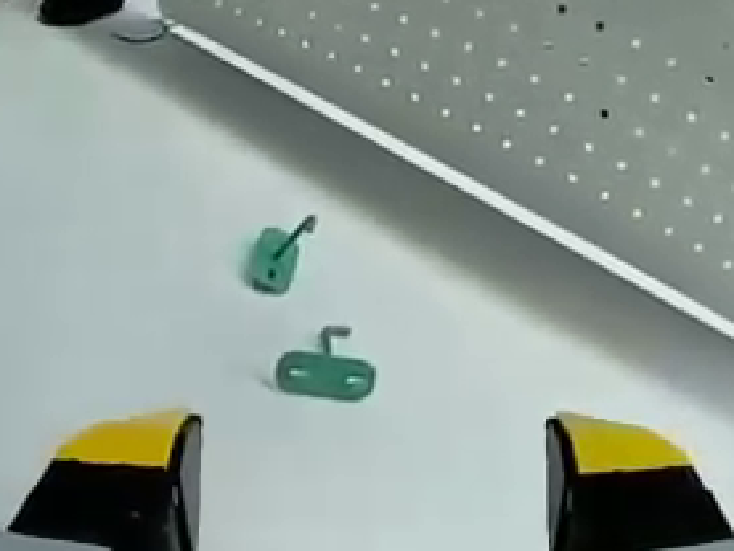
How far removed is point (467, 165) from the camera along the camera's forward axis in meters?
0.400

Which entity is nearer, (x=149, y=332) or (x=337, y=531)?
(x=337, y=531)

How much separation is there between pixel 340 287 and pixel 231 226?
75 millimetres

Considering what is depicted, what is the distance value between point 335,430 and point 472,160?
0.755 ft

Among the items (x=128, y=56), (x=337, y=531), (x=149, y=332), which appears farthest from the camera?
(x=128, y=56)

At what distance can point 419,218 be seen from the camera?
1.226 ft

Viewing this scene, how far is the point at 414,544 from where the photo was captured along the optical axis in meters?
0.216

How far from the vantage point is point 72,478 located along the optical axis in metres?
0.081

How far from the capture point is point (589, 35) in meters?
0.302

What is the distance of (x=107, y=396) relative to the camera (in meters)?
0.227

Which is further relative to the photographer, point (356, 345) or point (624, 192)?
point (624, 192)

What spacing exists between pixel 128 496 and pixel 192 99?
0.389m

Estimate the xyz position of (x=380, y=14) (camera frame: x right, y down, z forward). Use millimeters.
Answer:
(10, -186, 370)

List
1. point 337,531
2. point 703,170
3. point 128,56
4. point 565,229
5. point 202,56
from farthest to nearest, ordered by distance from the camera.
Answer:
point 202,56
point 128,56
point 565,229
point 703,170
point 337,531

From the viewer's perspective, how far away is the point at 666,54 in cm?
28.3

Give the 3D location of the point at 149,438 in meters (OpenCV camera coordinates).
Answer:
(-0.039, 0.031, 0.095)

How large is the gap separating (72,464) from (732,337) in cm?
41.6

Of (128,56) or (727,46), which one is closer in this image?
(727,46)

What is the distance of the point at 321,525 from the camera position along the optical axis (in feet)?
0.702

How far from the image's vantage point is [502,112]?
0.362 m

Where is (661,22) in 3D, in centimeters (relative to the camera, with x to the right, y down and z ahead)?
(17.7, -14.1, 27.4)

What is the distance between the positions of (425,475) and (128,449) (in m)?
0.175

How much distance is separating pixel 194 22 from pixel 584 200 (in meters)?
0.379
